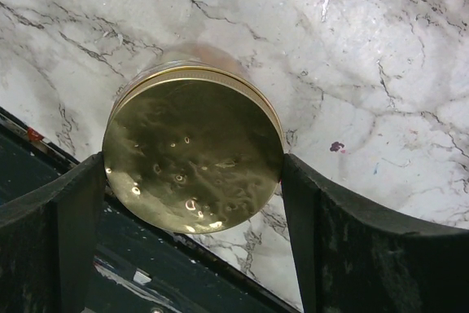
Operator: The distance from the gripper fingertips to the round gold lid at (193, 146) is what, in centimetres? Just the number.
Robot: 1.2
